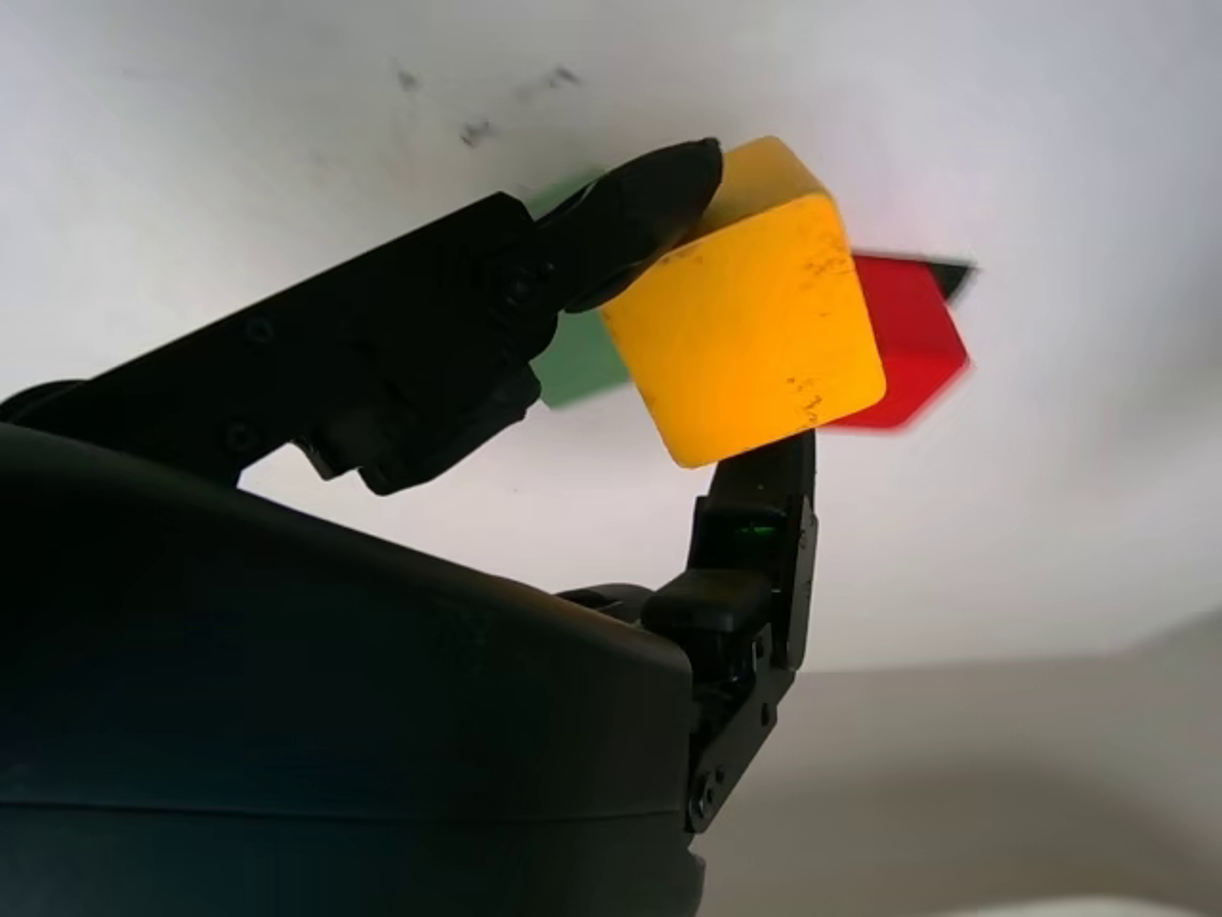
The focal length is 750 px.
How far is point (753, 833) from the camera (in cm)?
82.3
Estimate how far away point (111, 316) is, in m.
0.265
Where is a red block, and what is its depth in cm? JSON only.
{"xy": [923, 352], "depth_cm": 25.8}
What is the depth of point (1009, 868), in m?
0.841
